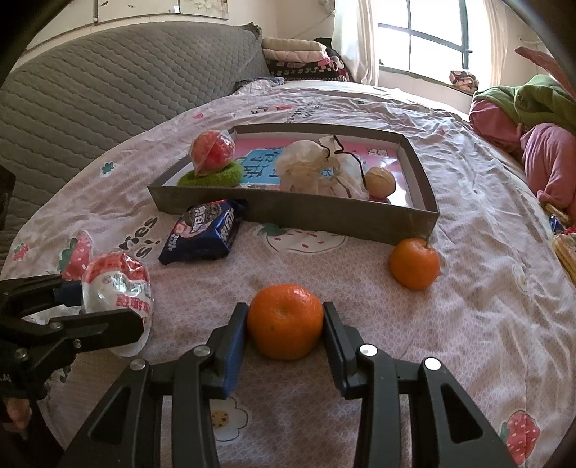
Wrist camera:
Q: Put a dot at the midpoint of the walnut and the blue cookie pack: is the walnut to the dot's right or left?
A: Right
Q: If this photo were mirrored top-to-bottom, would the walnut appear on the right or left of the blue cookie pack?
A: Right
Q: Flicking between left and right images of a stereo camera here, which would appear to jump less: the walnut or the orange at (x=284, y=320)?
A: The walnut
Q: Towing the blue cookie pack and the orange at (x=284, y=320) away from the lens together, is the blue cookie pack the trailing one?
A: No
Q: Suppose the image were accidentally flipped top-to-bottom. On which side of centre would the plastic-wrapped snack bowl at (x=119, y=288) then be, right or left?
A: Left
